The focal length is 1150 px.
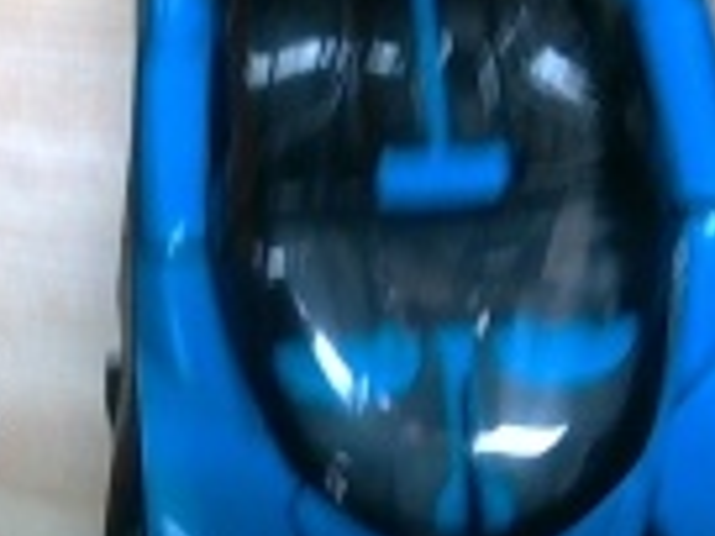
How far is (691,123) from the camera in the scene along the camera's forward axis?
11.0 centimetres

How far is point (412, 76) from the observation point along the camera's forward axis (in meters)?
0.110

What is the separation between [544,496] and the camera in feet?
0.323

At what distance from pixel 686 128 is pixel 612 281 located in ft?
0.058

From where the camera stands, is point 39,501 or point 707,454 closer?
point 707,454

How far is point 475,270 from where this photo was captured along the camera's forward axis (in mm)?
105

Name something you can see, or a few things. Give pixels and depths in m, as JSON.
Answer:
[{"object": "car", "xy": [481, 328], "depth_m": 0.103}]

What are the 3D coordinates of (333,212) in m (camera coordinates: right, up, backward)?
(-0.002, 0.005, -0.107)

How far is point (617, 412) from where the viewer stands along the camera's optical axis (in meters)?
0.101

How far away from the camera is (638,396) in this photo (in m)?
0.101

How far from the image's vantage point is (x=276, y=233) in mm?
107

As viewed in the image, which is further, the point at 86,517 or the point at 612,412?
the point at 86,517

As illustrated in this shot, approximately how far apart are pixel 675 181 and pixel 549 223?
1.3 cm

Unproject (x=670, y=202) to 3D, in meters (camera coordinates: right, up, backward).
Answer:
(0.029, 0.006, -0.107)

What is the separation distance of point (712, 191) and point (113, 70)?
0.079 metres

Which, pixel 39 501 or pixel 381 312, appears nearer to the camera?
pixel 381 312

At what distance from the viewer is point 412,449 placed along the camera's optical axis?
0.328 ft

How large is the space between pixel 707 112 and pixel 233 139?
0.150 feet
